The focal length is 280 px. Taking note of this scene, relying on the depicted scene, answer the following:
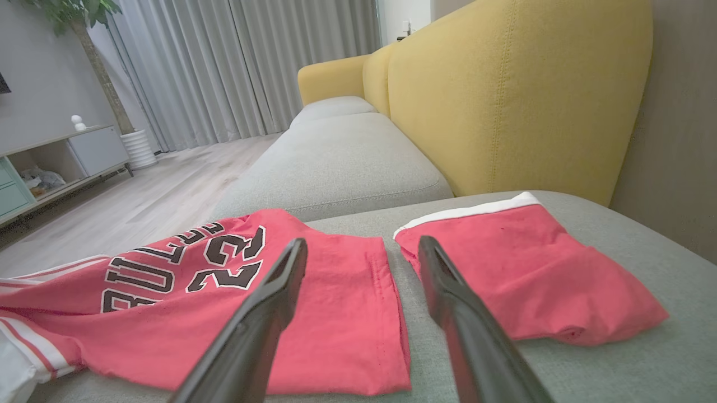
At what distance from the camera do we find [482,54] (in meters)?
0.487

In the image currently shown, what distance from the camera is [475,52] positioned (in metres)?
0.508

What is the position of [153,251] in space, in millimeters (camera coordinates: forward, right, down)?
(289, -219, 30)

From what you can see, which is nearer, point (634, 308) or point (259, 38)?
point (634, 308)

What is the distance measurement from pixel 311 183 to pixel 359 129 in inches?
19.94

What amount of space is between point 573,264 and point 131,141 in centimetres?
359.3

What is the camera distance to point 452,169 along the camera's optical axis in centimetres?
67.2

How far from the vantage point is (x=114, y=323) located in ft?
0.772

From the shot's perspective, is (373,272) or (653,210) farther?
(653,210)

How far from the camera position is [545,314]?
0.609 feet

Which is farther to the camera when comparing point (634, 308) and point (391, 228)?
point (391, 228)

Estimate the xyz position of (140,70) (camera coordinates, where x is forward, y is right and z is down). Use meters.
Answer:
(3.086, -2.526, -1.773)

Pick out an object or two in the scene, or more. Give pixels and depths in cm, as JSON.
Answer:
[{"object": "white ribbed plant pot", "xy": [137, 148], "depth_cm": 274.7}, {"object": "low white-and-teal sideboard", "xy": [95, 150], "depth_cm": 218.3}, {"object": "mustard-yellow upholstered backrest", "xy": [504, 100], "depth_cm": 47.8}]

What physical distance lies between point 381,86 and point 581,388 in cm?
165.8

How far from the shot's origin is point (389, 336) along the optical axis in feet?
0.663

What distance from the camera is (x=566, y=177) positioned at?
531 millimetres

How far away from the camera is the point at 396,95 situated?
1278mm

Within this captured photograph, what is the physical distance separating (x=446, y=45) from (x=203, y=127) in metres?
3.616
